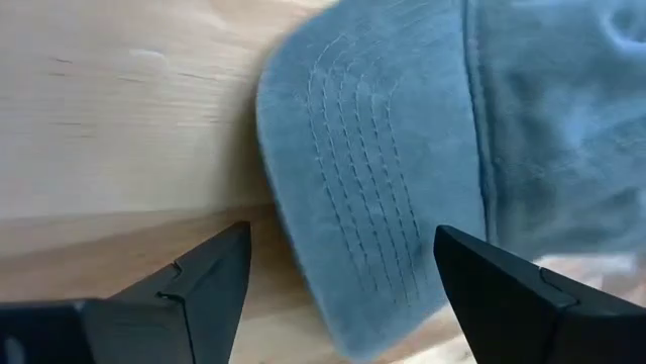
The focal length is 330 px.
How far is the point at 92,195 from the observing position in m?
0.09

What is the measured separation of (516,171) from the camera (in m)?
0.12

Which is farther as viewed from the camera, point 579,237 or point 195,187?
point 579,237

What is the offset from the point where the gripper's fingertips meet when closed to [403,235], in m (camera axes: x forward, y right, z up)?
(0.004, 0.017, 0.002)

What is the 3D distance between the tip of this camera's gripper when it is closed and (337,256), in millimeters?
9

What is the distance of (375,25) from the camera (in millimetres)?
108

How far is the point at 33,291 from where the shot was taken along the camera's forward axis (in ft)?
0.29

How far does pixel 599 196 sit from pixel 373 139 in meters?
0.10

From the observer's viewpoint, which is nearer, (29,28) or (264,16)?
(29,28)

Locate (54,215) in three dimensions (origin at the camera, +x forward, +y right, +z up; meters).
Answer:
(0.087, -0.073, -0.008)

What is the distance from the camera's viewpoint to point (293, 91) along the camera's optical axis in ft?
0.32

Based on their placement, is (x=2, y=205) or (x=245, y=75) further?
(x=245, y=75)

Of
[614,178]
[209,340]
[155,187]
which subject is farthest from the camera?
[614,178]

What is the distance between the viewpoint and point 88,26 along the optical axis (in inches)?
3.39

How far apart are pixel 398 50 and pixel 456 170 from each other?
0.05 metres

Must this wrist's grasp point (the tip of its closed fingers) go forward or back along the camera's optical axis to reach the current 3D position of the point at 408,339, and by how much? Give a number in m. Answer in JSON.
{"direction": "forward", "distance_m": 0.069}

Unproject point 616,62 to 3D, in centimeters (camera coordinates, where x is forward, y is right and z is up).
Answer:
(11.5, 10.4, 4.4)

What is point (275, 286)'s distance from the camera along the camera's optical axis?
0.420 ft

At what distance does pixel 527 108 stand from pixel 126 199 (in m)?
0.14

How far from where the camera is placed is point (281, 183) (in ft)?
0.31

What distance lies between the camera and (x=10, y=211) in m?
0.08

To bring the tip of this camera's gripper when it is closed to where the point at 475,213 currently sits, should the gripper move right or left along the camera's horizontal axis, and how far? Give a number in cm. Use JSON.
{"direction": "right", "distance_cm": 4.7}

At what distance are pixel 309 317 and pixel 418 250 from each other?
57 mm

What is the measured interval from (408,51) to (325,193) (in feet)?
0.18

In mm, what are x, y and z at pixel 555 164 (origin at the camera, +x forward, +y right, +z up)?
(119, 85, 8)

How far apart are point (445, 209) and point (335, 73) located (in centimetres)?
6.2

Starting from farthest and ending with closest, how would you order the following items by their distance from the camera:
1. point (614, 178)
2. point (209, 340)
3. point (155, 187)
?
point (614, 178), point (155, 187), point (209, 340)
